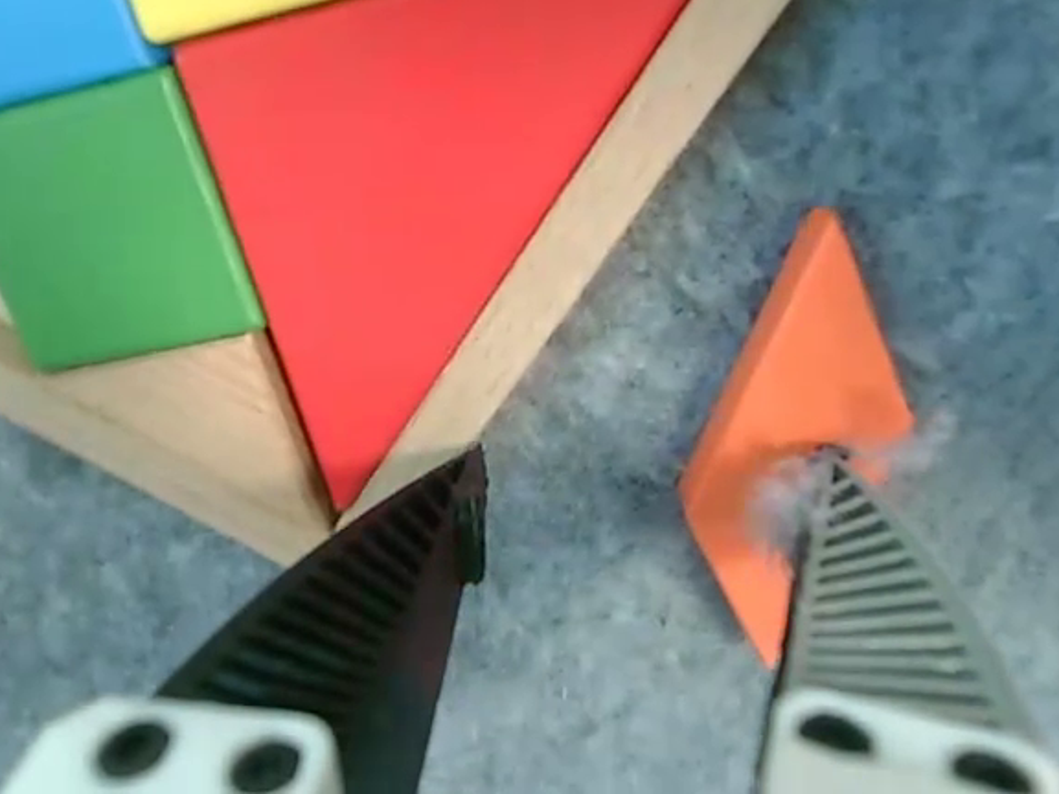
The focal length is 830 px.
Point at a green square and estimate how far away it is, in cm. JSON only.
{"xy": [87, 192], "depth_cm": 10.4}
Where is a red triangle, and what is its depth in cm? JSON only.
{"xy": [396, 133], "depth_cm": 9.9}
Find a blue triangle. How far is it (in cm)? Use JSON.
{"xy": [37, 26], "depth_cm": 9.6}
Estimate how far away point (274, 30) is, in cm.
9.5
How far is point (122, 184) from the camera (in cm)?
10.3
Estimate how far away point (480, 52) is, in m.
0.094
